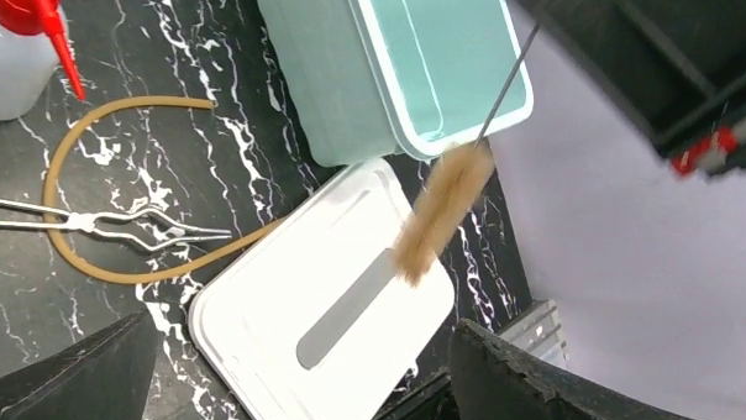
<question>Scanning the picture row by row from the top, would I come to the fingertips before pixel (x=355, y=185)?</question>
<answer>No</answer>
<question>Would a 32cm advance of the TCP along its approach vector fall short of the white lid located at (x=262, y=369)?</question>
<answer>No</answer>
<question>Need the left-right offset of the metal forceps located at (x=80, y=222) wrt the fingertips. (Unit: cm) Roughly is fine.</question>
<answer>Left 16cm</answer>
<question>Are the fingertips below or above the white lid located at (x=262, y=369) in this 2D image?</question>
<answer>Above</answer>
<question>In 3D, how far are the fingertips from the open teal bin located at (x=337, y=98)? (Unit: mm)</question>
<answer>365mm</answer>
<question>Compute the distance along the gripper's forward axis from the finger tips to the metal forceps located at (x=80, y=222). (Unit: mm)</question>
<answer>192mm</answer>
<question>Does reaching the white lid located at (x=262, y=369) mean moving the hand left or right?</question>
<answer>Left</answer>
